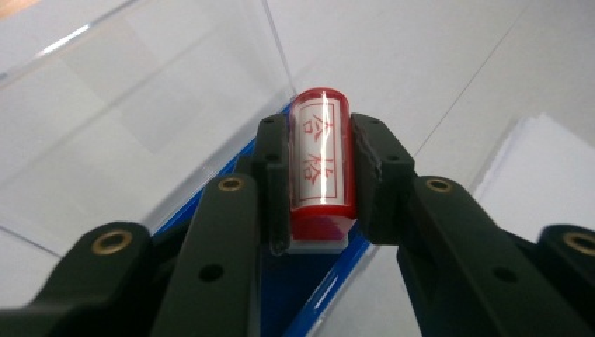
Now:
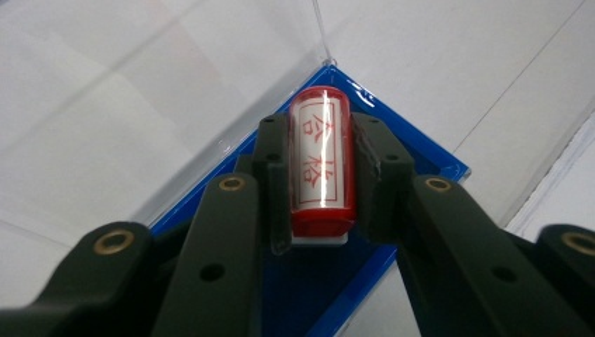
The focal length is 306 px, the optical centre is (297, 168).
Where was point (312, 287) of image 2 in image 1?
[289, 286]
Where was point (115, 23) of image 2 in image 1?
[108, 70]
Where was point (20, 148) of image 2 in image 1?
[15, 181]
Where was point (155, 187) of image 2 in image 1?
[144, 210]
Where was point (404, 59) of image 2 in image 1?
[359, 95]
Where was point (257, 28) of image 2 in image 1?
[234, 73]
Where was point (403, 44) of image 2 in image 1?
[358, 83]
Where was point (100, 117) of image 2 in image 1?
[93, 151]
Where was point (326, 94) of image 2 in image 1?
moved
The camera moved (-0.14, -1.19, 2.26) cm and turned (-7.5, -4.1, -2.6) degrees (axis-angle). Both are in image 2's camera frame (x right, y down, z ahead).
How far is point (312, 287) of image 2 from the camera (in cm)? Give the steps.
Same point in image 1: (289, 286)
Lens distortion: small
Corrected for the turn = (289, 286) rotated by (7.5, 4.1, 2.6) degrees = (307, 242)
Parallax in y = 242 − 287 = -45 px
Pixels from centre = 242 − 168 = 74 px
Depth = (focal length × move down − pixels from centre × move ahead) ÷ parallax = (306 × (-1.19) − 74 × 2.26) ÷ (-45) = (-364.14 − 167.24) ÷ (-45) = -531.38 ÷ (-45) = 11.8 cm
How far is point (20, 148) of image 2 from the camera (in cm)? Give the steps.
Same point in image 1: (15, 181)
Lens distortion: small
Corrected for the turn = (15, 181) rotated by (7.5, 4.1, 2.6) degrees = (52, 130)
Parallax in x = 52 − 20 = 32 px
Pixels from centre = 52 − 297 = -245 px
Depth = (focal length × move right − pixels from centre × move ahead) ÷ parallax = (306 × (-0.14) − (-245) × 2.26) ÷ 32 = (-42.84 − (-553.7)) ÷ 32 = 510.86 ÷ 32 = 16.0 cm
